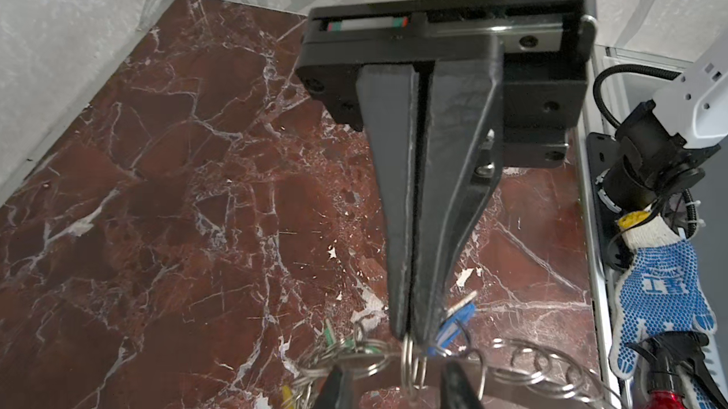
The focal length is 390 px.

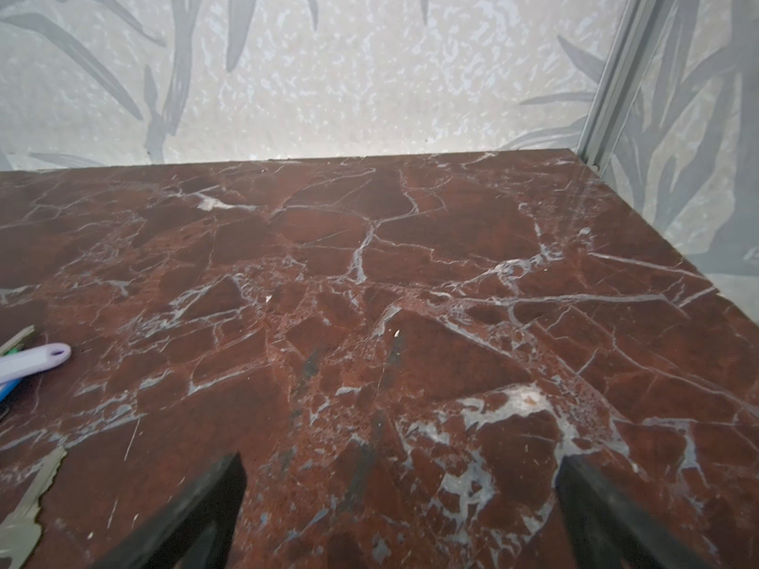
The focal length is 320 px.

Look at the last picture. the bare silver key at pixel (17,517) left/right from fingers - Left: 17.4 centimeters.
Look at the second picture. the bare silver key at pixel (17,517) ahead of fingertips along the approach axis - 2.7 centimeters.
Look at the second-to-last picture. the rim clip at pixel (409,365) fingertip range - 2.4 centimeters.
